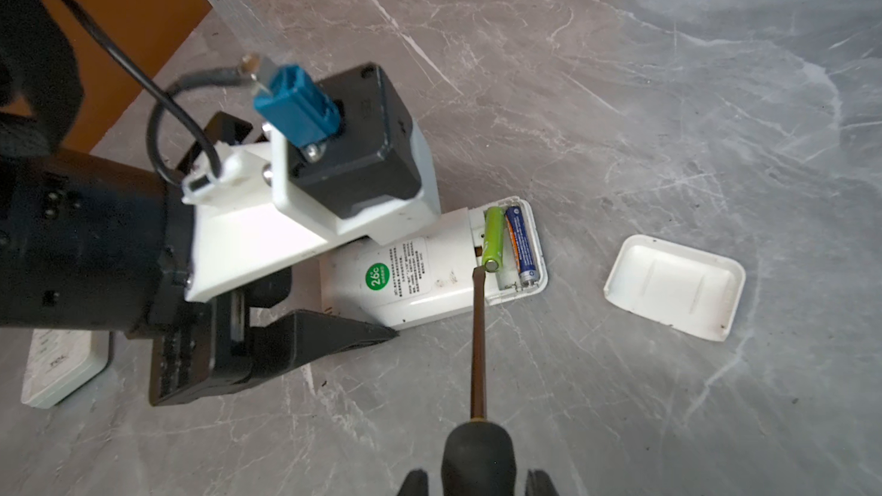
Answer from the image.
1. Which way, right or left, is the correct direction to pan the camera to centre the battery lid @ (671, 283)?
right
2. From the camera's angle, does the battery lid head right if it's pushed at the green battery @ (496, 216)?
no
